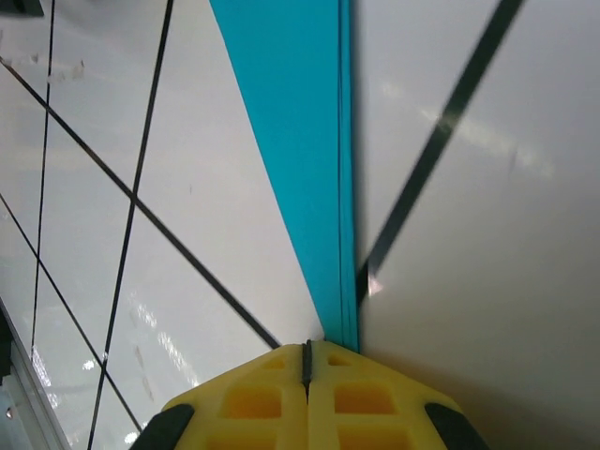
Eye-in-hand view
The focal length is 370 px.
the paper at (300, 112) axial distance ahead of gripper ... 0.9 inches.
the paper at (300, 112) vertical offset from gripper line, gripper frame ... 2.3 inches up.
